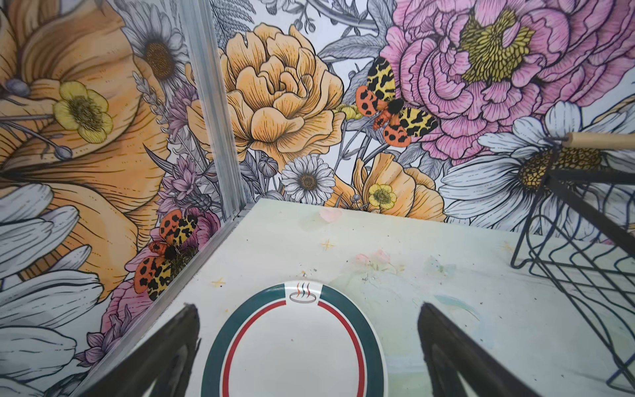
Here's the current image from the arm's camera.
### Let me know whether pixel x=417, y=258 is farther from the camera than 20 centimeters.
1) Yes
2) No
1)

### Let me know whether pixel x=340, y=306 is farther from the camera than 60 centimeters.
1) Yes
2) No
2)

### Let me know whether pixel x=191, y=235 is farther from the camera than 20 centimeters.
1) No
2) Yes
2)

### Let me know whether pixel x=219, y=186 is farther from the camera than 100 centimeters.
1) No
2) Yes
1)

